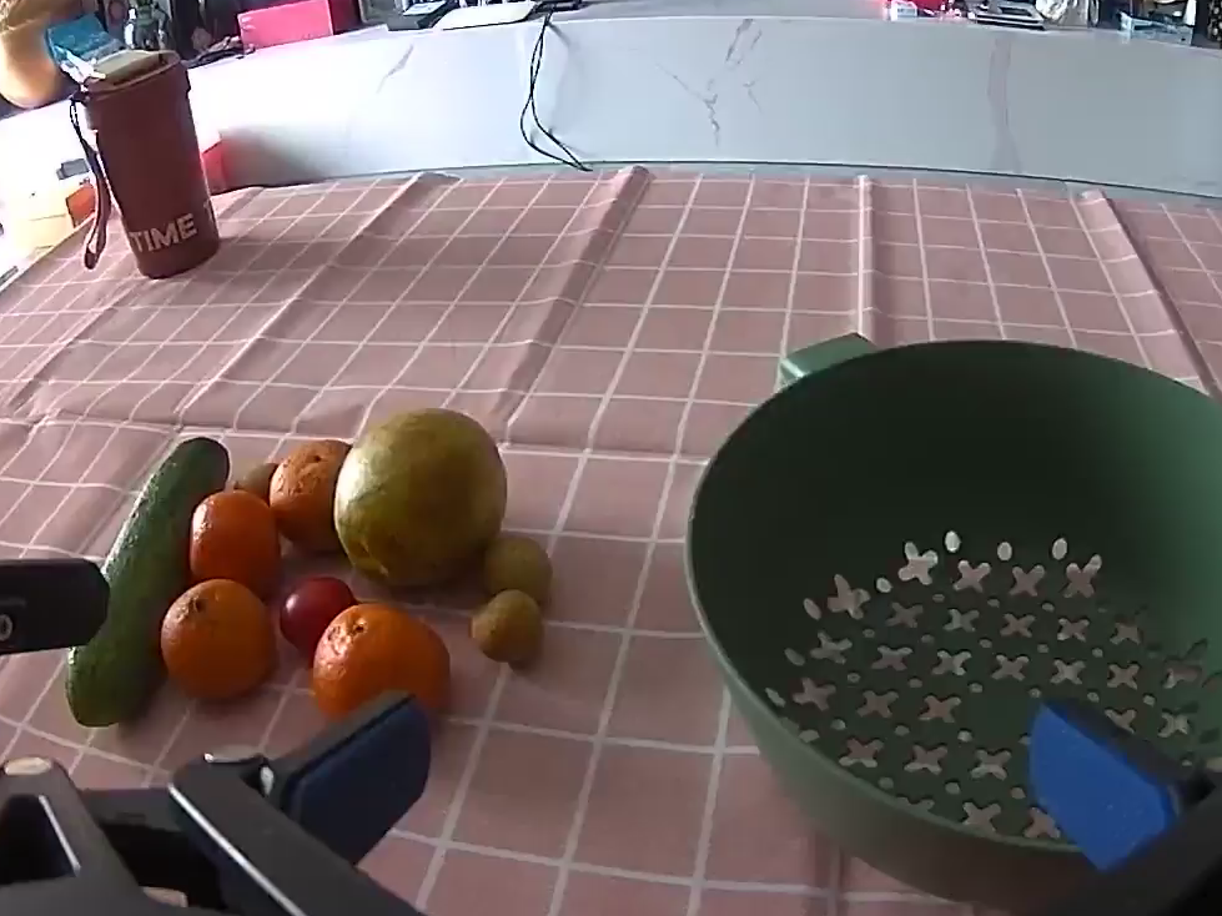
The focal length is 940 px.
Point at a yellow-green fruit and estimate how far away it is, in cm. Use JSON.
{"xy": [418, 509], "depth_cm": 30.7}
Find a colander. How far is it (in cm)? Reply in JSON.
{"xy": [931, 543], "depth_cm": 33.8}
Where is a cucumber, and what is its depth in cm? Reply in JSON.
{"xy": [120, 667], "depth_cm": 28.0}
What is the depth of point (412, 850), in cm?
25.4
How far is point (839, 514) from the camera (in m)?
0.316
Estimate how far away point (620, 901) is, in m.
0.243
